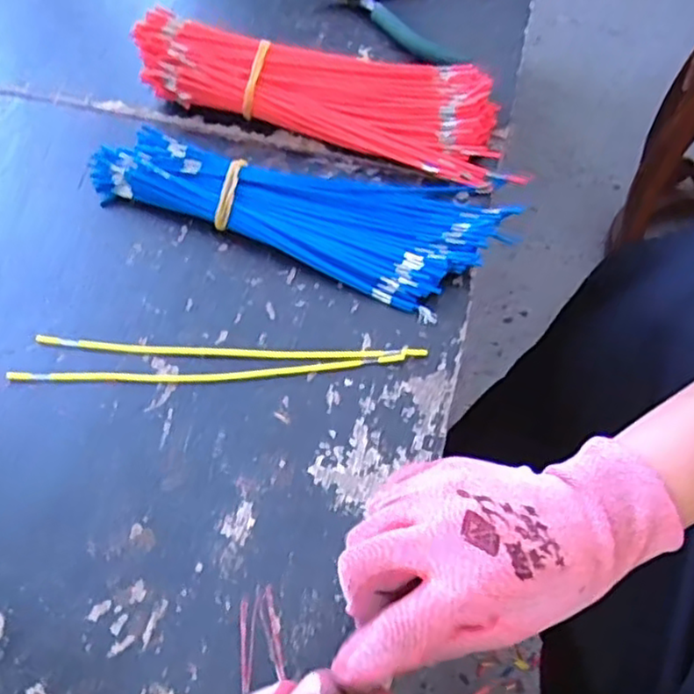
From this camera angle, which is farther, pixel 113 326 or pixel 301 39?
pixel 301 39

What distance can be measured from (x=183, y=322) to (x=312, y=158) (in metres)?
0.156

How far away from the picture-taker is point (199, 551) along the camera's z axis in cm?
34.3

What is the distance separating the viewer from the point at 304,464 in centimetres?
37.1

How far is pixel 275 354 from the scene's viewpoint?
0.410 meters

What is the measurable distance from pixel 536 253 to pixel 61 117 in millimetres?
848

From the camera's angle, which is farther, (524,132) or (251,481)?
(524,132)

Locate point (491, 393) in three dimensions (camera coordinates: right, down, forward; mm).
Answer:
(132, 49, 646)

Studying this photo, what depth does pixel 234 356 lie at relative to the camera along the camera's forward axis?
40.9 centimetres

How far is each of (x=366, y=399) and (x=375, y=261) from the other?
0.295 feet

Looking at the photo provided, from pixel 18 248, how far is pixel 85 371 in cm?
10.9

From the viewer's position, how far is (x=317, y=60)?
20.08 inches

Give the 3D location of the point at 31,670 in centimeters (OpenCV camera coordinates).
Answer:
(-15.1, 15.6, 30.7)

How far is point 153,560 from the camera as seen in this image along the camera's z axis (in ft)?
1.116

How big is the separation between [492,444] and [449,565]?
361 millimetres

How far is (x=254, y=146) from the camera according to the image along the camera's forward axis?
50.6 centimetres

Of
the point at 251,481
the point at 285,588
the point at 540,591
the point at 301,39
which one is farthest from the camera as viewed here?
the point at 301,39

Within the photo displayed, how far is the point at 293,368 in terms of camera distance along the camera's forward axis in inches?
15.90

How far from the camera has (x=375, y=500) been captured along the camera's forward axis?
0.957 feet

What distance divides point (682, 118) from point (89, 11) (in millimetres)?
674

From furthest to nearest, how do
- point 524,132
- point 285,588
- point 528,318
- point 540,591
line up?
1. point 524,132
2. point 528,318
3. point 285,588
4. point 540,591

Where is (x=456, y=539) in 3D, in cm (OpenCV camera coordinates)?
(4.1, 7.4, 25.3)
